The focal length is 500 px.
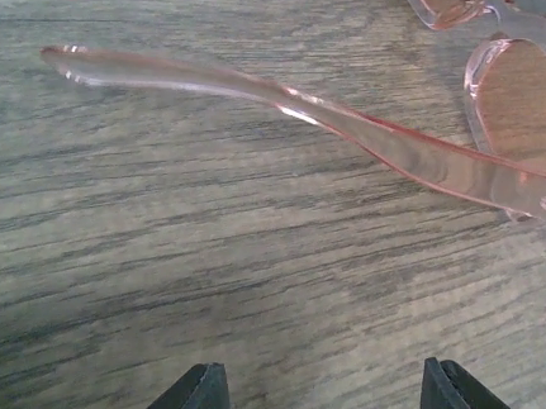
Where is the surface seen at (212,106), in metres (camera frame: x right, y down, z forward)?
(-0.019, -0.031, 0.163)

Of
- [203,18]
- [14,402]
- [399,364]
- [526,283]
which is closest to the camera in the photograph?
[14,402]

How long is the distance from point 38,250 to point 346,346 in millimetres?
85

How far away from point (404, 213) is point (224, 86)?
0.238ft

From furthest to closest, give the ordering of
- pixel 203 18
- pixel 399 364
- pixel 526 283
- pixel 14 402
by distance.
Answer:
pixel 203 18, pixel 526 283, pixel 399 364, pixel 14 402

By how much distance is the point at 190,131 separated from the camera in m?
0.157

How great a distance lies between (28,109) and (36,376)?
7.5 centimetres

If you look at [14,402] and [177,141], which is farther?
[177,141]

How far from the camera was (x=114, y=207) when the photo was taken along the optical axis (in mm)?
141

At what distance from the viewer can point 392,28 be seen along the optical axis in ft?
0.645

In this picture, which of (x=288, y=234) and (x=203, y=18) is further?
(x=203, y=18)

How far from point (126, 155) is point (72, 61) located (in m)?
0.037

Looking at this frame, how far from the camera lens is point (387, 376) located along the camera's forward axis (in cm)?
13.5

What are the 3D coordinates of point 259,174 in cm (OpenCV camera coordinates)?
(-0.4, -0.9, 15.5)

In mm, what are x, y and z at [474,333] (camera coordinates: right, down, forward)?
(62, 40, 146)

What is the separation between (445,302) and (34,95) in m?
0.137

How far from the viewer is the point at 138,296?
0.433 ft

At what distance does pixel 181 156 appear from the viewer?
152mm

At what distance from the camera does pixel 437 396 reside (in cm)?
8.3

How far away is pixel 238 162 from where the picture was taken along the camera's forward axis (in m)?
0.156

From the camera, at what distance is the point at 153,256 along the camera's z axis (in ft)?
0.451

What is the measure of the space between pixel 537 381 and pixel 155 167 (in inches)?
5.20

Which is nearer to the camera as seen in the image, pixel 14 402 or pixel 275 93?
pixel 14 402
